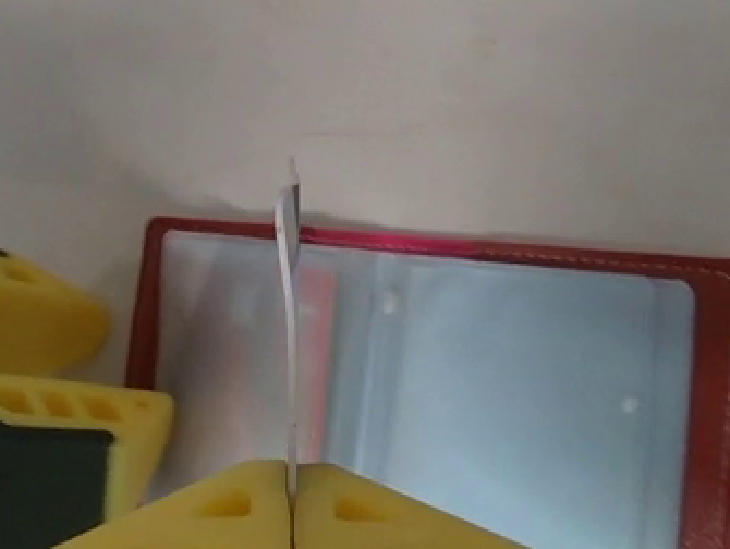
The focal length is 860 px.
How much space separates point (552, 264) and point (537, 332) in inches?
0.60

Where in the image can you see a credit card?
[290,319]

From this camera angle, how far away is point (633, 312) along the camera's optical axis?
0.601 feet

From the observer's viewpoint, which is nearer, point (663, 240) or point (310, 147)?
point (663, 240)

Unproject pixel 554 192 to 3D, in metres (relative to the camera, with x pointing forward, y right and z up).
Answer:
(0.193, 0.042, 0.018)

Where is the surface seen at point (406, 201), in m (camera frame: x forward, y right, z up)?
(0.211, 0.010, 0.018)

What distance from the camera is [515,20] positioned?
0.20 meters

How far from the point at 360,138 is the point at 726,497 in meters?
0.11

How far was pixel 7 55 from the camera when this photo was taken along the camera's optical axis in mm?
297

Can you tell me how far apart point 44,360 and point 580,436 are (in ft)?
0.50

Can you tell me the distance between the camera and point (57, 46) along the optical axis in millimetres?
283

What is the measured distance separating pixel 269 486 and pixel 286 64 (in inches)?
6.60

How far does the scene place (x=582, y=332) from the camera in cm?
18.8

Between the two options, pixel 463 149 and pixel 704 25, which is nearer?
pixel 704 25

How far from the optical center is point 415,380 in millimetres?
206

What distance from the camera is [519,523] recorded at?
19.1cm

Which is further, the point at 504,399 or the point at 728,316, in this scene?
the point at 504,399

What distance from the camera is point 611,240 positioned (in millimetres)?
186
